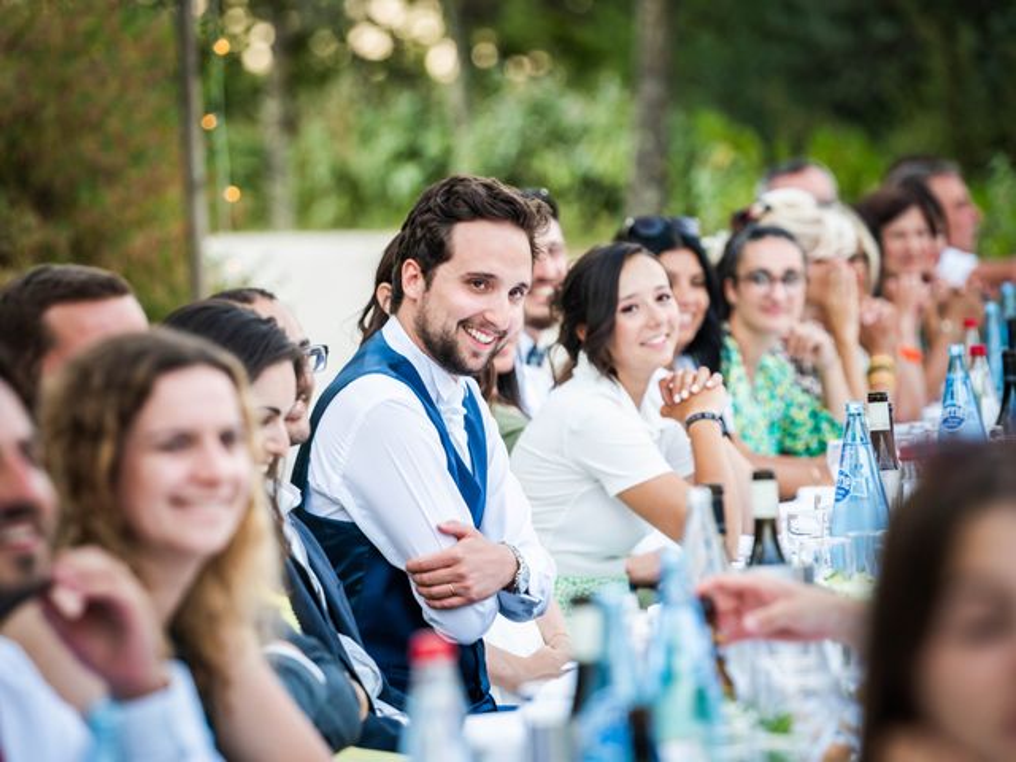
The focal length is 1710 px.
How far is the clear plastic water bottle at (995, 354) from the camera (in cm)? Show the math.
Endpoints: (993, 300), (998, 397)
Physical size: about 36.6 cm
Apparent size = sqrt((998 - 993)^2 + (397 - 300)^2) = 97 px
Distance from the camera = focal length * physical size / apparent size = 1710 * 36.6 / 97 = 645.2 cm
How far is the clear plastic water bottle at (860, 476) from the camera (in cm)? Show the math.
Endpoints: (860, 402), (847, 536)
Physical size: about 30.8 cm
Apparent size = sqrt((860 - 847)^2 + (536 - 402)^2) = 135 px
Distance from the camera = focal length * physical size / apparent size = 1710 * 30.8 / 135 = 390.1 cm
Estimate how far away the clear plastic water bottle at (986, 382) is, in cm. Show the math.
Endpoints: (972, 343), (994, 425)
Physical size: about 26.9 cm
Apparent size = sqrt((994 - 972)^2 + (425 - 343)^2) = 85 px
Distance from the camera = focal length * physical size / apparent size = 1710 * 26.9 / 85 = 541.2 cm
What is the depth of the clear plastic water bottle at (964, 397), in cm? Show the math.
Endpoints: (960, 343), (960, 439)
Physical size: about 26.9 cm
Apparent size = 439 - 343 = 96 px
Distance from the camera = focal length * physical size / apparent size = 1710 * 26.9 / 96 = 479.2 cm
